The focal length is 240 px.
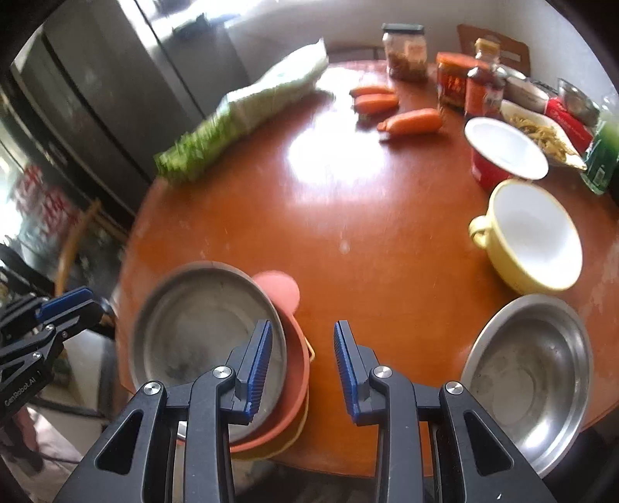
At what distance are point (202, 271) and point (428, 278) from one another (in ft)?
0.613

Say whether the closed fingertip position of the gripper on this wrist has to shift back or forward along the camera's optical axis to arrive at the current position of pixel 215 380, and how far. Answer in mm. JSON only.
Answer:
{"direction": "back", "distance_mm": 57}

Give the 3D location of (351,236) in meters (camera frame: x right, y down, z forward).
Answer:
(0.044, -0.027, 0.225)

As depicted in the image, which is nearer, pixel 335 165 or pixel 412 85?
pixel 335 165

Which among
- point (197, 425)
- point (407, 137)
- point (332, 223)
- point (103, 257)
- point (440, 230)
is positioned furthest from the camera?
point (103, 257)

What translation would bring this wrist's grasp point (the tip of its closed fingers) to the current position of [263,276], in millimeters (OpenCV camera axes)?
(-35, -27, 63)

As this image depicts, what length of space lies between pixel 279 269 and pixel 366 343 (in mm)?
106

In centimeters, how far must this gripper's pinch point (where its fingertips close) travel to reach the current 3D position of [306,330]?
6.8

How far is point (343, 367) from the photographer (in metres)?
0.091

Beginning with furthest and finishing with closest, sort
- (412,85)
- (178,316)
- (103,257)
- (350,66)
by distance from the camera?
(103,257), (350,66), (412,85), (178,316)

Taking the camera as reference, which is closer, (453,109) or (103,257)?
(453,109)

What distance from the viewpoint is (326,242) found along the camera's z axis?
229 millimetres

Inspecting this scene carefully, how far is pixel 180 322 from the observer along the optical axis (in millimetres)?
172

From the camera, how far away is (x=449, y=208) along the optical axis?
0.210 metres

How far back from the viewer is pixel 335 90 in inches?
15.93

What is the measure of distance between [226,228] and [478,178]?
309mm

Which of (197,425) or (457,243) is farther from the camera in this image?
(457,243)

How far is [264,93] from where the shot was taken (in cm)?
32.5

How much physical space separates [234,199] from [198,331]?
0.187 metres

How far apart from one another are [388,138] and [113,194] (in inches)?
67.12

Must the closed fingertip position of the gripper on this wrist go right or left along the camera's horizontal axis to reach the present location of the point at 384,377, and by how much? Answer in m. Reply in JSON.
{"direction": "right", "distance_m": 0.027}

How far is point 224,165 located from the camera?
0.348 metres

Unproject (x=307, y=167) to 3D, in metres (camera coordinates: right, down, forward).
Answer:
(0.003, -0.125, 0.290)

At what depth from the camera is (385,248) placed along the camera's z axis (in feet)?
0.688

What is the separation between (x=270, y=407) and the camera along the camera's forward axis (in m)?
0.134

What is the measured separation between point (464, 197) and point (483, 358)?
0.172 m

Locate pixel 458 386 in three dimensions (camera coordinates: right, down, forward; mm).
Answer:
(56, 45, 66)
